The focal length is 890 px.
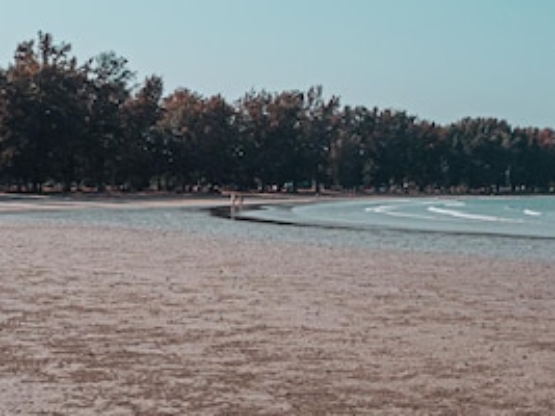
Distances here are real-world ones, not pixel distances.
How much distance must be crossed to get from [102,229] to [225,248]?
39.1ft

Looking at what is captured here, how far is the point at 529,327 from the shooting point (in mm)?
12222

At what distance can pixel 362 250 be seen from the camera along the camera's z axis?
1100 inches

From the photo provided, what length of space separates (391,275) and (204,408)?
12.7 meters

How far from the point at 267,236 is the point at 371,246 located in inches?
269

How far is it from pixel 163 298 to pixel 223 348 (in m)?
4.78

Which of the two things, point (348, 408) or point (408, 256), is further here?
point (408, 256)

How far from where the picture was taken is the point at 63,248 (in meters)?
26.5

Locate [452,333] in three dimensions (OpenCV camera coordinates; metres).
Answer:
(2.32, 1.68, 11.64)

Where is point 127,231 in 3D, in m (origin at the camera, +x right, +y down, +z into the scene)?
(-6.11, 1.01, 36.96)

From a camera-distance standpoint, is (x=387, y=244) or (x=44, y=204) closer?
(x=387, y=244)

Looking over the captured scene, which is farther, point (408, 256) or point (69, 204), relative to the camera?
point (69, 204)

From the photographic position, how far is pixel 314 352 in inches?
402

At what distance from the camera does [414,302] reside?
48.8 feet

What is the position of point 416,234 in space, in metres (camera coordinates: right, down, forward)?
(6.21, 1.18, 39.26)

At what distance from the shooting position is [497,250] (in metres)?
28.7

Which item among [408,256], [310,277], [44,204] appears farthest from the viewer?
[44,204]

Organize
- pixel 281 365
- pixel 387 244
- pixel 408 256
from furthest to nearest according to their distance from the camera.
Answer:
pixel 387 244 > pixel 408 256 > pixel 281 365

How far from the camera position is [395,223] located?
5157 centimetres

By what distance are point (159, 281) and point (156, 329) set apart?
600cm

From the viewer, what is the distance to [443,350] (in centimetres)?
1044

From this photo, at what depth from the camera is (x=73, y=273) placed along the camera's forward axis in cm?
1898

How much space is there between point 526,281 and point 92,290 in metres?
9.04
